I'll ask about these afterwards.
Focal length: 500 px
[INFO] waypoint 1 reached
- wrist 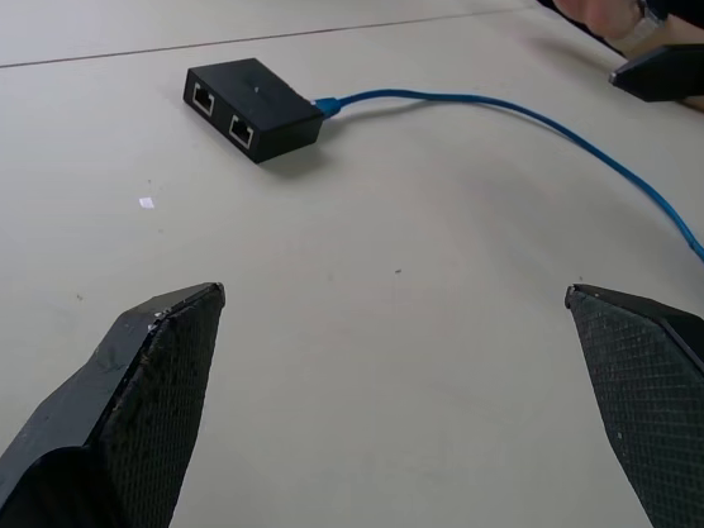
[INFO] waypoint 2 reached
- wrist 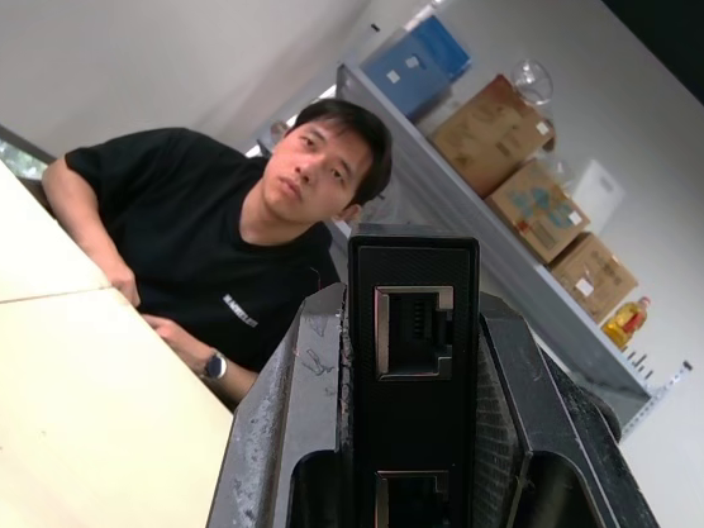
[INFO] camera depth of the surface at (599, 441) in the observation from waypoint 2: 6.2 centimeters
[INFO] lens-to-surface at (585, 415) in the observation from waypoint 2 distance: 6.5 centimeters
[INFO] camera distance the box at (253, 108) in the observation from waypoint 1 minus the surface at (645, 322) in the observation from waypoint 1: 16.7 centimeters
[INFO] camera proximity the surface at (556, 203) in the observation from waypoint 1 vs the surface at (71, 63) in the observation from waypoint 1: The surface at (71, 63) in the observation from waypoint 1
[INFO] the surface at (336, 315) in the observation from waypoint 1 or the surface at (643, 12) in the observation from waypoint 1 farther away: The surface at (643, 12) in the observation from waypoint 1
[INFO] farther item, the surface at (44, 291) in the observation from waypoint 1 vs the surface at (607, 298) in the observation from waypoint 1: The surface at (44, 291) in the observation from waypoint 1
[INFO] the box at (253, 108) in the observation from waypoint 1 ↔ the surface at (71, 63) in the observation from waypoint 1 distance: 9.6 centimeters
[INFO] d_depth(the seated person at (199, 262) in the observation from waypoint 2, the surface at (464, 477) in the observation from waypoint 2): 80.0 centimeters
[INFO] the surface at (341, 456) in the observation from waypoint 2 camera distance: 6.0 centimeters
